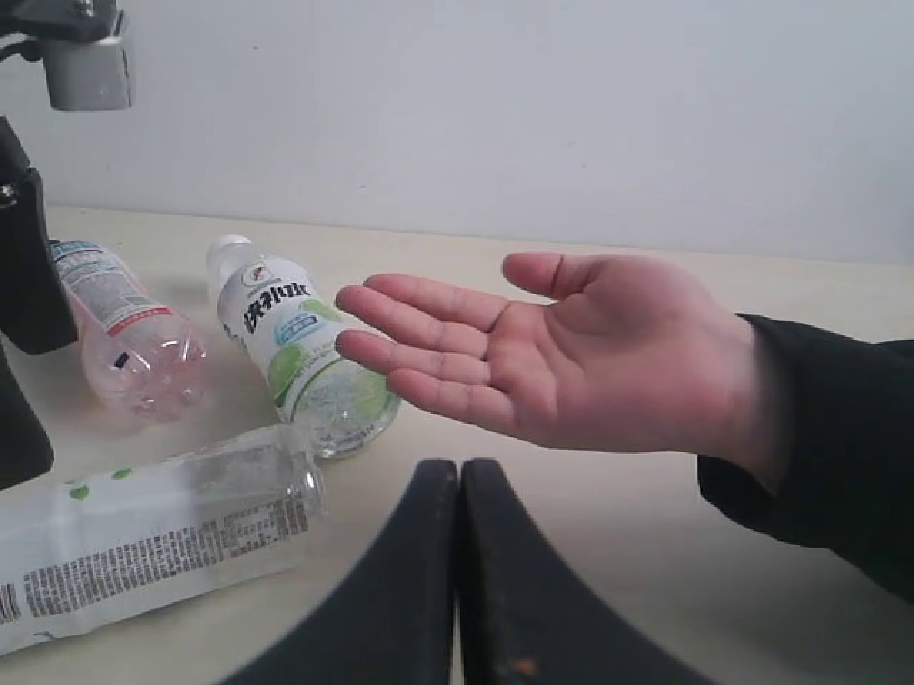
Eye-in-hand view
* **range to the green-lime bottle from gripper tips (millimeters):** 276
